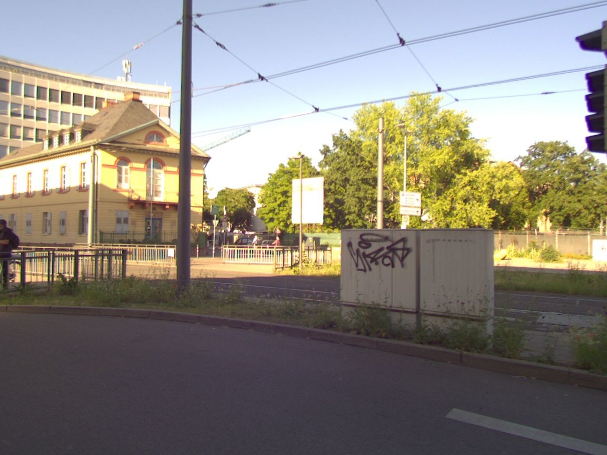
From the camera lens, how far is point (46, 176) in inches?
1660

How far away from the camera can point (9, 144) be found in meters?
63.9

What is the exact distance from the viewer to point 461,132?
209 ft

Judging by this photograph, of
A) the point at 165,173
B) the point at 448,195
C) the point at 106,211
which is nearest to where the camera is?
the point at 106,211

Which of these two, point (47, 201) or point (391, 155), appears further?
point (391, 155)

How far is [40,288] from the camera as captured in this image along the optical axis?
938cm

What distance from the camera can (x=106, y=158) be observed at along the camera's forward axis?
120 feet

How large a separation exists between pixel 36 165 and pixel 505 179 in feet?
173

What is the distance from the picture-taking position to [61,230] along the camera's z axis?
39.4m

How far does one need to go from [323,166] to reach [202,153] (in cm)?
2952

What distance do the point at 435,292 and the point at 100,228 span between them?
3491 centimetres

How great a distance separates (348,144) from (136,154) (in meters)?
36.2

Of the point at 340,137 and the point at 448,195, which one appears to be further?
the point at 340,137

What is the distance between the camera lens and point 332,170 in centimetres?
6733

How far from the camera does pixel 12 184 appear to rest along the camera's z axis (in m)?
46.0

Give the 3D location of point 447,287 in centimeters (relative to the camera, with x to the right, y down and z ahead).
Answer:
(178, 73, 585)

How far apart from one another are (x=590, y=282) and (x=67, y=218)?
39.0m

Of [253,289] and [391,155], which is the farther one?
[391,155]

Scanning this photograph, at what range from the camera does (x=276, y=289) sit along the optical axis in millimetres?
10875

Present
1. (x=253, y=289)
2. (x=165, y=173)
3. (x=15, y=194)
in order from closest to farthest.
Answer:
(x=253, y=289), (x=165, y=173), (x=15, y=194)

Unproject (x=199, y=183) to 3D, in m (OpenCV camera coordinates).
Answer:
(-9.76, -3.96, 41.82)

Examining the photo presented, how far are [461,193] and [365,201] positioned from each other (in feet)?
40.3

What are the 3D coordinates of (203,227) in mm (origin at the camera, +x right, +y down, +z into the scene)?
(-8602, -42, 38356)
